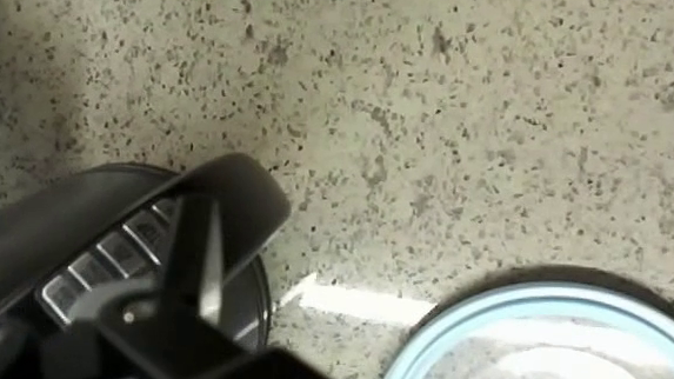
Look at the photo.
Measured from the camera, the surface at [646, 148] is sixteen inches away.
Measured from the camera, the surface at [134, 327] is four inches away.
Measured from the camera, the surface at [482, 226] is seventeen inches away.
